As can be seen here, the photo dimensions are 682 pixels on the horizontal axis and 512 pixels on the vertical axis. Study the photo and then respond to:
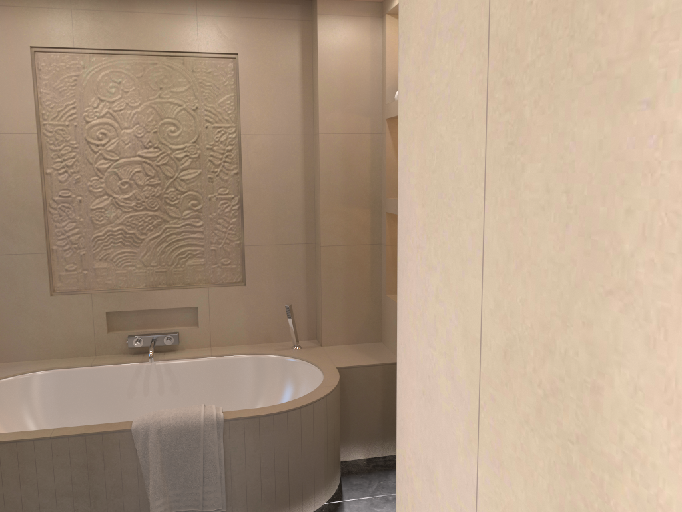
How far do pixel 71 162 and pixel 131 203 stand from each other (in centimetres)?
37

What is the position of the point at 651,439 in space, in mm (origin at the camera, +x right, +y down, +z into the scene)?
(149, 88, 282)

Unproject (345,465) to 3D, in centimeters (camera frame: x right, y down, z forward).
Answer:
(3, 112, 317)

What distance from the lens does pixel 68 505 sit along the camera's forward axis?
240 centimetres

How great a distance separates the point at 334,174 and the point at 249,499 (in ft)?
5.78

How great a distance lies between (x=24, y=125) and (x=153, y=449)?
6.17 ft

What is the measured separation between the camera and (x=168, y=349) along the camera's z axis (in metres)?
3.45

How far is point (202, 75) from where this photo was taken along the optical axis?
10.9 ft

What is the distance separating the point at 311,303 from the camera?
361cm

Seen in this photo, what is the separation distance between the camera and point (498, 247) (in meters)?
0.42

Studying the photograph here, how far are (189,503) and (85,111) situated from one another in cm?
210

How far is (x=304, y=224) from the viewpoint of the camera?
353 centimetres

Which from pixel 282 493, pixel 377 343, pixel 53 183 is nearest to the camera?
pixel 282 493

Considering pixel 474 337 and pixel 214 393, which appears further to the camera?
pixel 214 393

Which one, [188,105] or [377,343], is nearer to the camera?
[188,105]

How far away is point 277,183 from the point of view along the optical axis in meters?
3.46

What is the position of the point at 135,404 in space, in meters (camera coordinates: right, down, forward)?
(-1.12, 0.81, 3.21)

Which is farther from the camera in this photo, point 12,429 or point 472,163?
point 12,429

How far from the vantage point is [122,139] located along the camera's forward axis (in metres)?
3.26

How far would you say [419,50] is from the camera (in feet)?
1.83

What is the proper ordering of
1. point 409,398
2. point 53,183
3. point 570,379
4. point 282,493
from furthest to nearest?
1. point 53,183
2. point 282,493
3. point 409,398
4. point 570,379

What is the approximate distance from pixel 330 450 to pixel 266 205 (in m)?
1.43

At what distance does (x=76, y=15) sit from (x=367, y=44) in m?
1.55
